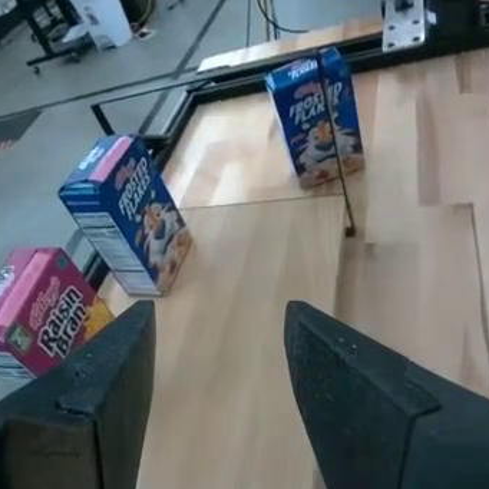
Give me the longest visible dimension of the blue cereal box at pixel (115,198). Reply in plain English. In real life, the blue cereal box at pixel (115,198) is about 13 centimetres long.
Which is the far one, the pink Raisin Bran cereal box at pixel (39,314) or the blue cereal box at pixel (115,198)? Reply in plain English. Of the pink Raisin Bran cereal box at pixel (39,314) and the blue cereal box at pixel (115,198), the one with the larger depth is the blue cereal box.
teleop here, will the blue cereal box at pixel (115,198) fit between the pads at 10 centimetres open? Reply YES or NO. YES.
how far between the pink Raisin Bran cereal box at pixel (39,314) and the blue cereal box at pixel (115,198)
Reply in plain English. Going straight from the pink Raisin Bran cereal box at pixel (39,314) to the blue cereal box at pixel (115,198) covers 11 centimetres.
